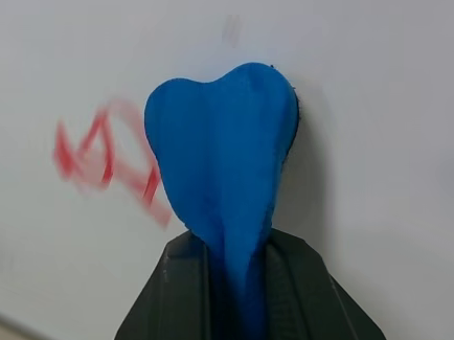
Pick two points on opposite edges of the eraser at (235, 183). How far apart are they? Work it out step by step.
Physical size ≈ 5.5 cm
Edges: (214, 81), (266, 327)
Apparent size = √((266 - 214)² + (327 - 81)²) = 251 px
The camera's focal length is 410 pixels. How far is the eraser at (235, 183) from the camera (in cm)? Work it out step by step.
Depth = focal length · physical size / apparent size = 410 · 5.5 / 251 = 9.0 cm
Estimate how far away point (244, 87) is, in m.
0.091
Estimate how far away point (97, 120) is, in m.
0.122
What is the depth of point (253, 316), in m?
0.084
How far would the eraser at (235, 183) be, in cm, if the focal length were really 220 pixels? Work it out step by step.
Depth = focal length · physical size / apparent size = 220 · 5.5 / 251 = 4.8 cm
